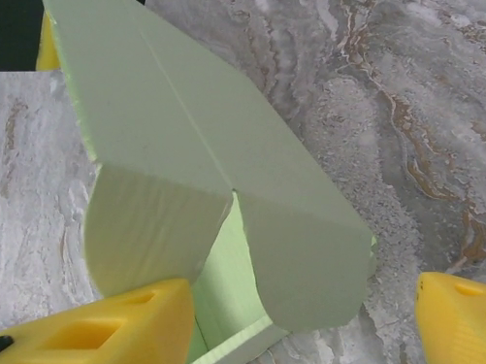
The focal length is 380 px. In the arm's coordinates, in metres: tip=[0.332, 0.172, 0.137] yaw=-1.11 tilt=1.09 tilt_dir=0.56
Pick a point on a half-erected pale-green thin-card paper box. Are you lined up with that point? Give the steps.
Half-erected pale-green thin-card paper box: pixel (210, 197)
Where the gripper would land, going straight down: (320, 319)
Offset right in the image ~ -0.017 m
Offset up in the image ~ 0.016 m
Image right, in the arm's axes = (cos(yaw), sin(yaw)) = (cos(-1.11), sin(-1.11)) = (0.445, -0.896)
Image up, in the arm's axes = (-sin(yaw), cos(yaw)) = (0.896, 0.445)
Move = offset right * image right + offset up * image up = -0.017 * (0.445, -0.896) + 0.016 * (0.896, 0.445) = (0.007, 0.022) m
Goal = tip + move = (0.332, 0.172) + (0.007, 0.022) = (0.339, 0.194) m
Length of the move = sqrt(0.007**2 + 0.022**2) = 0.023 m
Lined up (within 0.02 m)? 0.023 >= 0.02, so no
